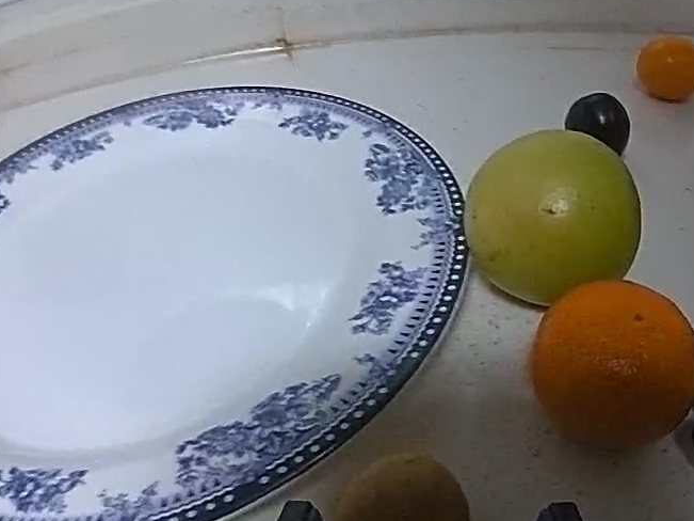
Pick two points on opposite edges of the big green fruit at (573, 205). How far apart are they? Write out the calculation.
Physical span ≈ 4.8 cm
Opposite edges: (469, 246), (634, 182)
Span in pixels = √((634 - 469)² + (246 - 182)²) = 177 px
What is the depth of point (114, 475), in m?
0.14
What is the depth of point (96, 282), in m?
0.20
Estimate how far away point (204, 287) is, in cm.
19.3
